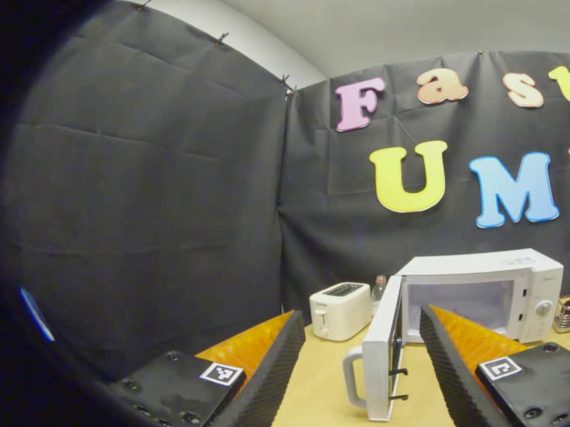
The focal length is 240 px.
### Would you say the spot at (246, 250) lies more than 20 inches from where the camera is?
Yes

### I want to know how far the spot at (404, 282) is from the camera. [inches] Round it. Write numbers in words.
Twenty-one inches

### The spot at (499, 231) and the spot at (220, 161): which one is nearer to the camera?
The spot at (499, 231)

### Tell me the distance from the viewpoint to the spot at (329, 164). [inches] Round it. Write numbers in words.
Forty-six inches

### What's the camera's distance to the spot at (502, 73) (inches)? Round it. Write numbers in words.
Twenty-four inches

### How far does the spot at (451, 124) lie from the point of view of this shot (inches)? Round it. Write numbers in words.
Thirty-one inches

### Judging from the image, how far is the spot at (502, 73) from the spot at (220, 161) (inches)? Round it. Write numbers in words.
Fifty-eight inches

